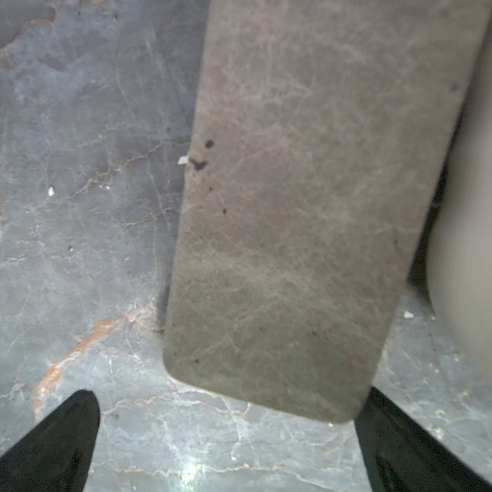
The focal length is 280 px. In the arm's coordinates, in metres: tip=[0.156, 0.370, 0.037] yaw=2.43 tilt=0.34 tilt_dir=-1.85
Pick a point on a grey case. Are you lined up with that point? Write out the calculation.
Grey case: at (310, 212)
Spot straight below the gripper: (238, 357)
Offset right in the image ≈ 0.023 m
Offset up in the image ≈ 0.062 m
Image right, in the arm's axes = (cos(yaw), sin(yaw)) = (cos(2.43), sin(2.43)) = (-0.757, 0.653)
Image up, in the arm's axes = (-sin(yaw), cos(yaw)) = (-0.653, -0.757)
Move = offset right × image right + offset up × image up = 0.023 × (-0.757, 0.653) + 0.062 × (-0.653, -0.757) = (-0.058, -0.032) m
Target = tip + move = (0.156, 0.370) + (-0.058, -0.032) = (0.098, 0.338) m
Length of the move = √((-0.058)² + (-0.032)²) = 0.066 m
Lined up (within 0.02 m)? 0.066 ≥ 0.02, so no
